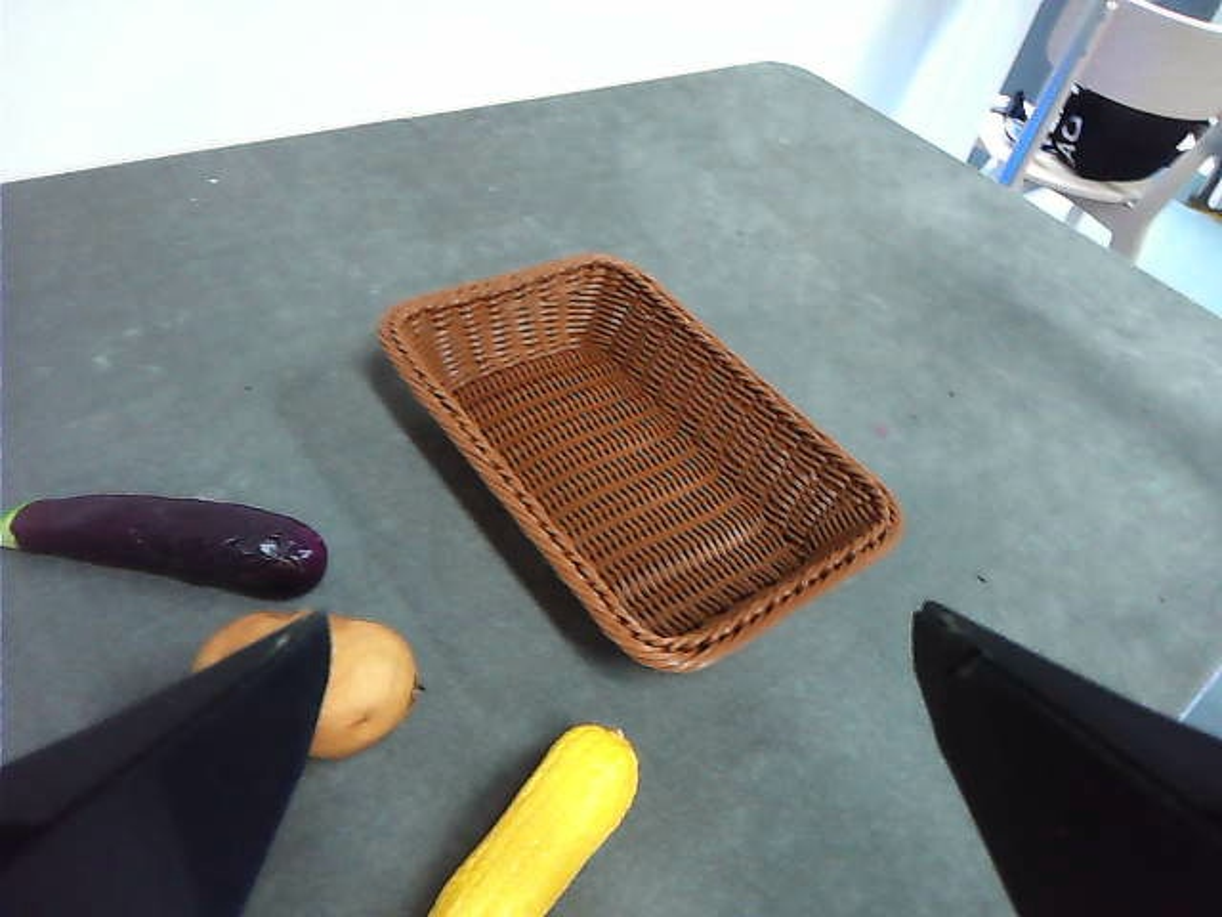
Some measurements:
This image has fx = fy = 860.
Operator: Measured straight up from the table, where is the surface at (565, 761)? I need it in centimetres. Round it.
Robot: Its height is 4 cm.
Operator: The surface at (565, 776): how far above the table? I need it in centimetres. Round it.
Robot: It's 4 cm up.
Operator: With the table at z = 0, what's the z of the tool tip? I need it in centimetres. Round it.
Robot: The tips are 29 cm up.
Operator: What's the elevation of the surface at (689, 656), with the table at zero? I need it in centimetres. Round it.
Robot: It's 6 cm up.
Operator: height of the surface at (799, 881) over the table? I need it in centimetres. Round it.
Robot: Its height is 0 cm.
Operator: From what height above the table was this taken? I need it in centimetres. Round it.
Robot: It's 40 cm up.
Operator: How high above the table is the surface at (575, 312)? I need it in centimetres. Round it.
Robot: It's 3 cm up.
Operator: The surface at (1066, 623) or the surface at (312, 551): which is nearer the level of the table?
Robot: The surface at (1066, 623) is lower.
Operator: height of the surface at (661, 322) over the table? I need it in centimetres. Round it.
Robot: Its height is 5 cm.
